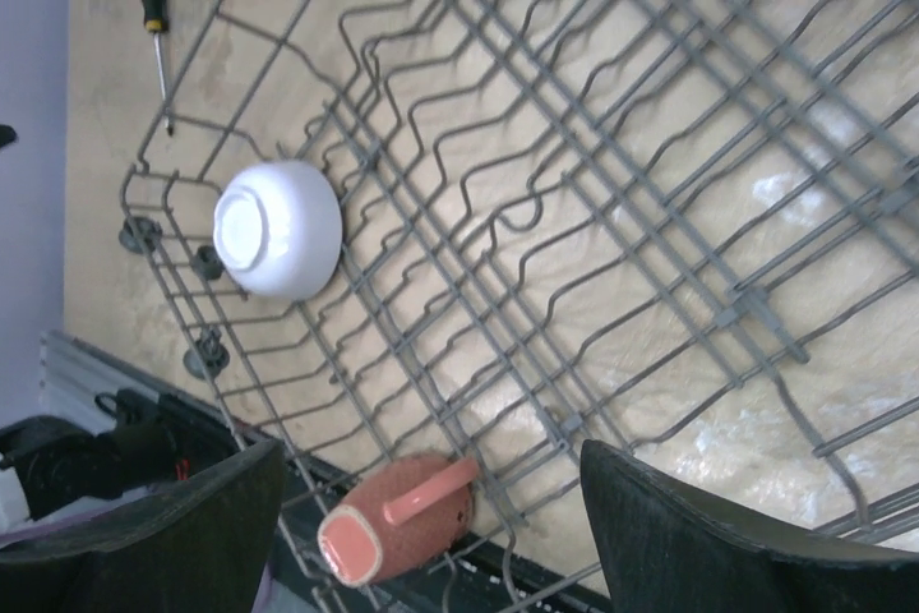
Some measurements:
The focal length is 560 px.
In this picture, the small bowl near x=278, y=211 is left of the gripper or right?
I'd say left.

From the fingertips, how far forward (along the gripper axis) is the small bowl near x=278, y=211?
About 0.253m.

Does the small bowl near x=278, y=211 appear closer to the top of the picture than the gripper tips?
Yes.

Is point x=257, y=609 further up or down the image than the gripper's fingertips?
In the image, point x=257, y=609 appears further down.

